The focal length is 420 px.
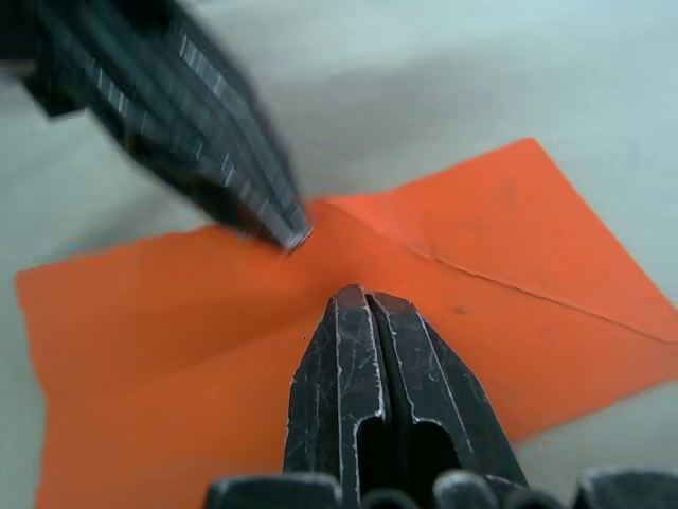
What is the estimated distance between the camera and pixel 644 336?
9.3 centimetres

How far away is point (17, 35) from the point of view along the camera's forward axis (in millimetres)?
86

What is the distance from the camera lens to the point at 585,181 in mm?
116

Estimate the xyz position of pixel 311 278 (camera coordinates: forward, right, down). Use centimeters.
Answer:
(10.7, -0.7, 0.7)

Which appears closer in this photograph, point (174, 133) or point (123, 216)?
point (174, 133)

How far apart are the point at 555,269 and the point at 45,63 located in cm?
12.9

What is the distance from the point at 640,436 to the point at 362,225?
7.6cm

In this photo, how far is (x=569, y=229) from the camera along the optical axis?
0.360 feet

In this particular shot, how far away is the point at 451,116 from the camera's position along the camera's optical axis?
0.136m

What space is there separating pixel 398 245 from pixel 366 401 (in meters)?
0.057

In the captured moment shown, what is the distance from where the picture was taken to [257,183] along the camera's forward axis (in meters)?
0.088

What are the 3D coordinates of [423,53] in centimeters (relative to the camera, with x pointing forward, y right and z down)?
(15.6, 3.2, -7.5)

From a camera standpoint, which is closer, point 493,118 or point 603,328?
point 603,328

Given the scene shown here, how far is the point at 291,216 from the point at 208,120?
2.6cm

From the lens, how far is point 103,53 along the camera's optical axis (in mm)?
82

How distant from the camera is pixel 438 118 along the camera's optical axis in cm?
13.6

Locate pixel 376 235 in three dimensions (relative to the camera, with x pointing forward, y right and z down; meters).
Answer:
(0.111, 0.010, -0.004)

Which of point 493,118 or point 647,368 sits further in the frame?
point 493,118

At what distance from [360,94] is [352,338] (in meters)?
0.103

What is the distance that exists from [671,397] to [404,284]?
61 millimetres

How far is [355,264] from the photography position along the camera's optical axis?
109mm
